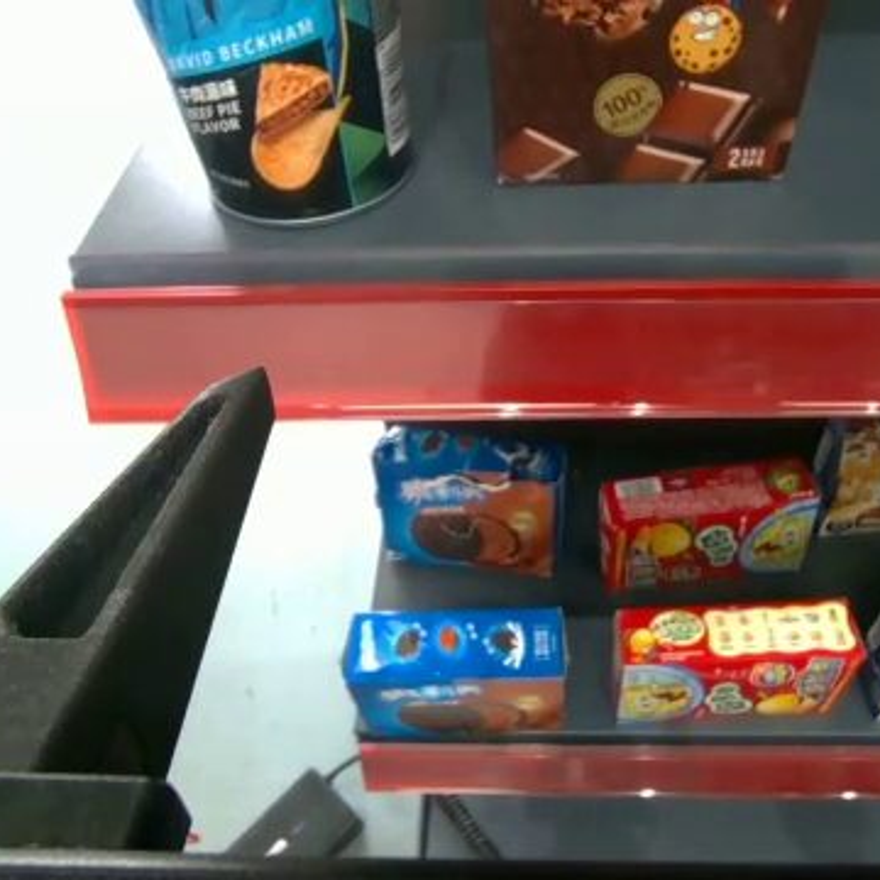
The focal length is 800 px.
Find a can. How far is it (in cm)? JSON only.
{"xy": [282, 64], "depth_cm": 20.8}
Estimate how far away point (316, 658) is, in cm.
110.7
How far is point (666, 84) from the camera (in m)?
0.223
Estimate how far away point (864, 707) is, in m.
0.540
